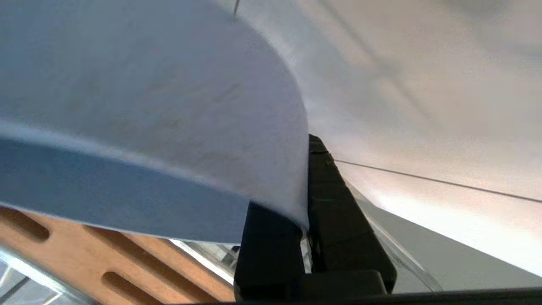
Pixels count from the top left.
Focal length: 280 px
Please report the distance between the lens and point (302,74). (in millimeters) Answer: 335 mm
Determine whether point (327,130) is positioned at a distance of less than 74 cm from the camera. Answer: yes
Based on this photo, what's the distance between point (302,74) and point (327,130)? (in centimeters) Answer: 12.7 cm
